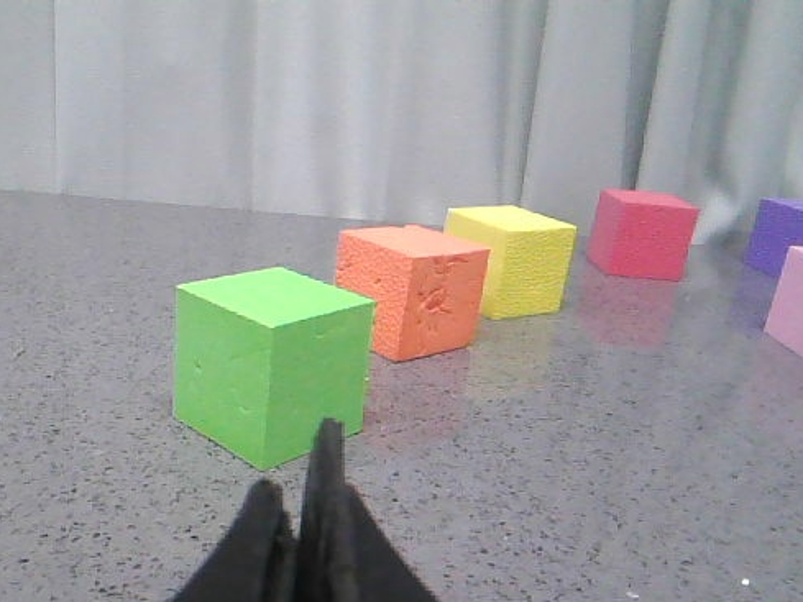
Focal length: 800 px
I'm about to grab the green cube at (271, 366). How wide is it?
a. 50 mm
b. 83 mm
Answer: b
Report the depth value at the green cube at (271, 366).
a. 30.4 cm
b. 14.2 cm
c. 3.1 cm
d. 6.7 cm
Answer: a
